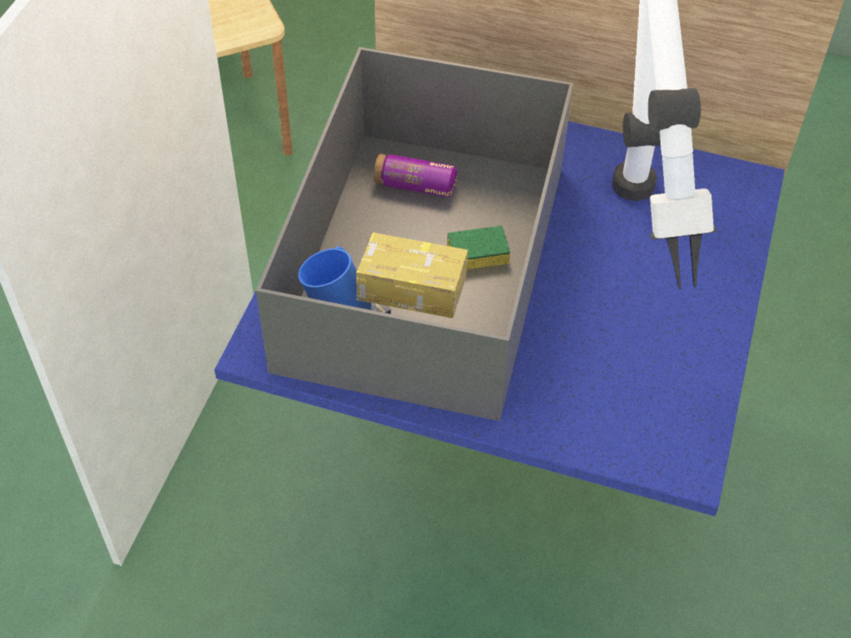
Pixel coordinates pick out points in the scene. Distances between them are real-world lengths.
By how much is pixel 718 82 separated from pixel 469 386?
2.823 ft

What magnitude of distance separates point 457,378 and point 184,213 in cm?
99.9

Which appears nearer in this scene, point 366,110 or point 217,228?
point 366,110

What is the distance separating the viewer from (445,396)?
6.632 ft

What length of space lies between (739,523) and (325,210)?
4.476 feet

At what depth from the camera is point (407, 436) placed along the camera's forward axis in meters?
3.106

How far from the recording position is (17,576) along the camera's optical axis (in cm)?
285.8

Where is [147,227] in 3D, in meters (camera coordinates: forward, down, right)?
(2.547, -0.189, -0.572)

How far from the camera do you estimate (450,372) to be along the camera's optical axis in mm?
1966

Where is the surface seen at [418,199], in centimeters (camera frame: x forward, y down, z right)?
(234.3, -22.6, -1.3)

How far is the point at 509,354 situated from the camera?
1.952 meters

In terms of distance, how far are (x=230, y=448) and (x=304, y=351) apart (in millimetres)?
1131

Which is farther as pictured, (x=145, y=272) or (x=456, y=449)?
(x=456, y=449)

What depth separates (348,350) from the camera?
6.518ft

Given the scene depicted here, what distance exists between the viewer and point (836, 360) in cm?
326.9

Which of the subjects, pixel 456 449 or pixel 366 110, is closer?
pixel 366 110

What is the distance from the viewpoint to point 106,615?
2.800 m
